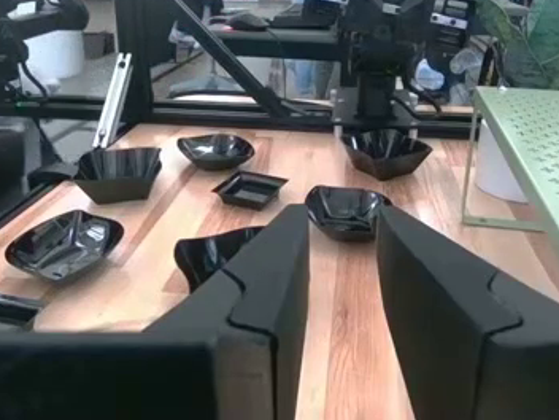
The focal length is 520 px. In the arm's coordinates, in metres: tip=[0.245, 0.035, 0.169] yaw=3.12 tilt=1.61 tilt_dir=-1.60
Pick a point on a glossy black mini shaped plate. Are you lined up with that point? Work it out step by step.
Glossy black mini shaped plate: at (56, 252)
Where the gripper would land if it went straight down: below the image
Error right in the image ≈ -0.200 m
Error up in the image ≈ 0.271 m
Image right, in the arm's axes = (cos(yaw), sin(yaw)) = (cos(3.12), sin(3.12)) = (-1.000, 0.022)
Image up, in the arm's axes = (-sin(yaw), cos(yaw)) = (-0.022, -1.000)
Move = error right × image right + error up × image up = -0.200 × (-1.000, 0.022) + 0.271 × (-0.022, -1.000) = (0.194, -0.275) m
Goal = tip + move = (0.245, 0.035) + (0.194, -0.275) = (0.439, -0.240) m
Length of the move = √(0.194² + (-0.275)²) = 0.337 m
Lined up (within 0.02 m)? 0.337 ≥ 0.02, so no
